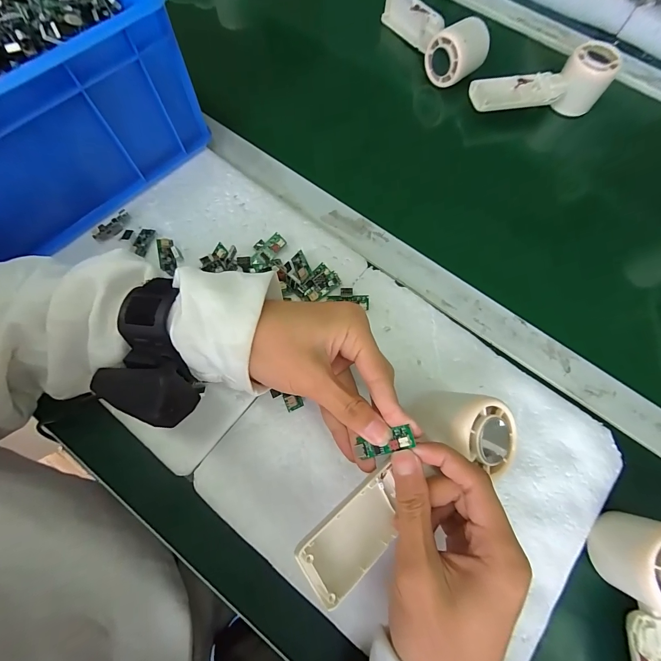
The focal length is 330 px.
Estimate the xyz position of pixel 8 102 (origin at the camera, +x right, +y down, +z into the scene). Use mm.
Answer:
(-218, -154, 226)

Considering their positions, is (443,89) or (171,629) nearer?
(171,629)

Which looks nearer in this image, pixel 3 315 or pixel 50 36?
pixel 3 315

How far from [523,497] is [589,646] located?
0.366ft

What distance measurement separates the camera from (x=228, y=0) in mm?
499

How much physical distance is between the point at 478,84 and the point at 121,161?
404 millimetres

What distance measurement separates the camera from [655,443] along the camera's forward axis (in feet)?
0.960

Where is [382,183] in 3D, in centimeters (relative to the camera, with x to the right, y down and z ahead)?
(9.5, -26.9, 61.0)

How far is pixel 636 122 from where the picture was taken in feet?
1.940

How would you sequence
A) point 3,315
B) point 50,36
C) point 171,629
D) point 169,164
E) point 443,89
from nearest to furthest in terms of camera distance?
point 3,315 < point 50,36 < point 171,629 < point 169,164 < point 443,89

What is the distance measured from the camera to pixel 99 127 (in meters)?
0.282

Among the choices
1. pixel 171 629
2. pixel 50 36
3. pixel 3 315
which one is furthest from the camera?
pixel 171 629

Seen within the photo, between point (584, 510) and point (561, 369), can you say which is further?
point (561, 369)

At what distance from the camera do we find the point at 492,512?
18.2cm

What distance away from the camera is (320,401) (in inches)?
8.14

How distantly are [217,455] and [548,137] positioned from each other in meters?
0.550

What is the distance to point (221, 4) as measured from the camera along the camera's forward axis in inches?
19.89

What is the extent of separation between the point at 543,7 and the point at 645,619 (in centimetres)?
70.5

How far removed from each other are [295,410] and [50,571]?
8.18 inches

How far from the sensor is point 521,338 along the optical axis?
321mm

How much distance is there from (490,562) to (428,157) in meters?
0.534

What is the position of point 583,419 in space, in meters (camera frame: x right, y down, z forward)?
(0.216, 0.076, 0.286)

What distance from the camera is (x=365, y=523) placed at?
214 mm
